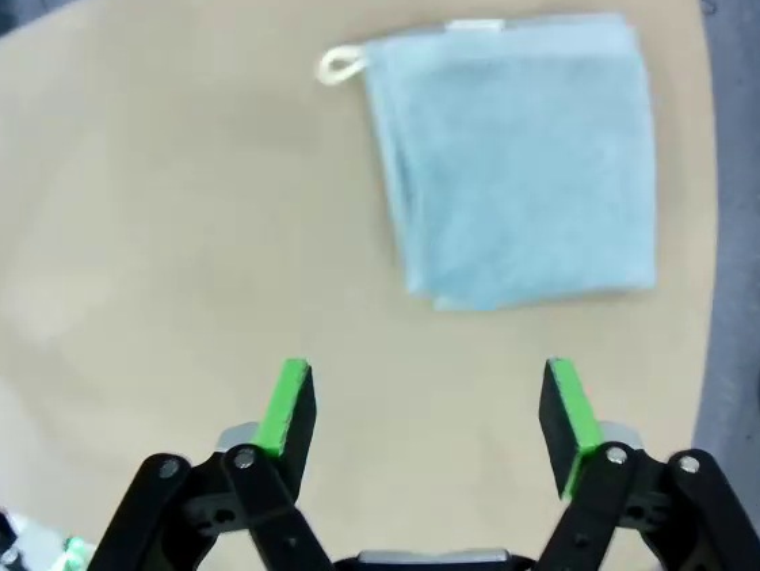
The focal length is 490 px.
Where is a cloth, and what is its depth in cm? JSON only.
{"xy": [515, 124], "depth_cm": 29.3}
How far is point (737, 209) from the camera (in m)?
1.165
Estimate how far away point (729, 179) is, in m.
1.151
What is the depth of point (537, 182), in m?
0.300
